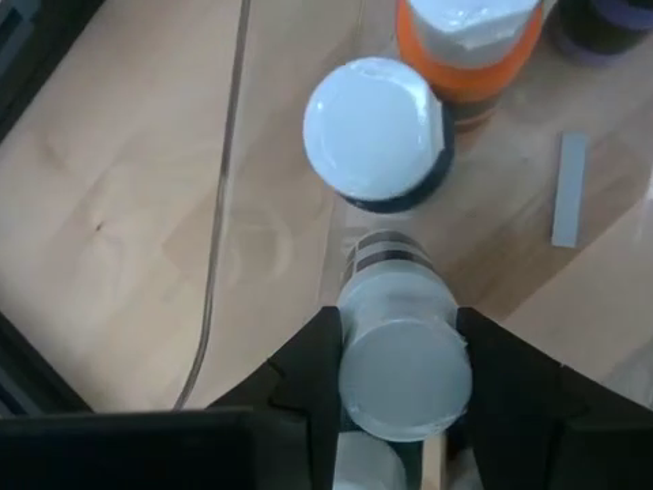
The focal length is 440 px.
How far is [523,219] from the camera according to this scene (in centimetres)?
17.2

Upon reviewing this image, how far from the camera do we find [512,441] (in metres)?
0.07

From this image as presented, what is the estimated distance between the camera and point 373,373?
0.08m

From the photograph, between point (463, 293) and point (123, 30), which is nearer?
point (463, 293)

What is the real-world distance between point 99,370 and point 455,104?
0.704 ft

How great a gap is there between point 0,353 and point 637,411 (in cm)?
26.3

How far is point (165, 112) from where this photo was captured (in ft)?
0.68

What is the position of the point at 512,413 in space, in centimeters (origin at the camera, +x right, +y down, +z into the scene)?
(3.1, 2.8, 6.9)

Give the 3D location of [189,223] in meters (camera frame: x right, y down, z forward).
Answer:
(-0.063, -0.010, 0.211)

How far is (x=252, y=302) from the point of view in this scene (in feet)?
0.68

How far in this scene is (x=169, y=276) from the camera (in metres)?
0.22

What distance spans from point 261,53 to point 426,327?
0.16 meters

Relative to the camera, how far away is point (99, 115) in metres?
0.22

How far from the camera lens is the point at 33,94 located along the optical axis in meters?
0.22

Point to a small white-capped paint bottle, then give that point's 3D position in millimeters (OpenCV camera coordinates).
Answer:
(397, 366), at (14, 23, 82)

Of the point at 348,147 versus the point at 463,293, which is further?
the point at 463,293

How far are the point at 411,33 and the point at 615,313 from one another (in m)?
0.14

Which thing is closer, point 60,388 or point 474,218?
point 474,218
